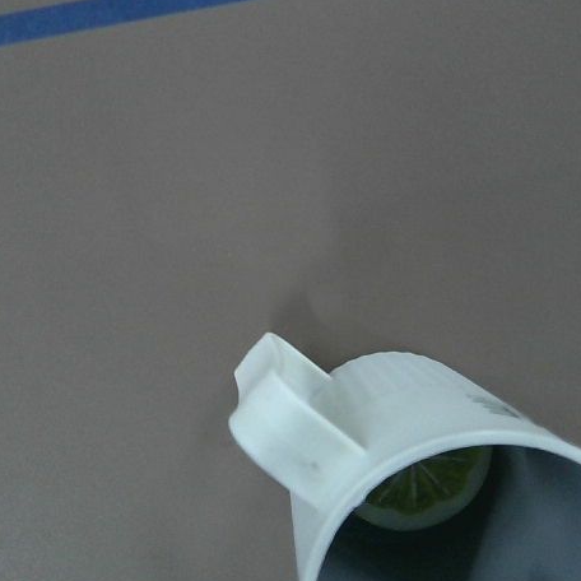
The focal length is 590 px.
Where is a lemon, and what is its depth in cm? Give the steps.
Location: (424, 493)
Edge pixels: (360, 516), (487, 471)
Apparent span = sqrt((487 - 360)^2 + (516 - 471)^2) = 135 px
Actual span ≈ 4.7 cm
Depth = focal length * actual span / apparent span = 590 * 4.7 / 135 = 20.5 cm
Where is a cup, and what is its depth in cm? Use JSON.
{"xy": [430, 410], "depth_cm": 15.6}
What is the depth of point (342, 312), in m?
0.216
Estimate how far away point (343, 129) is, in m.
0.209
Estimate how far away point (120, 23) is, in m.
0.202
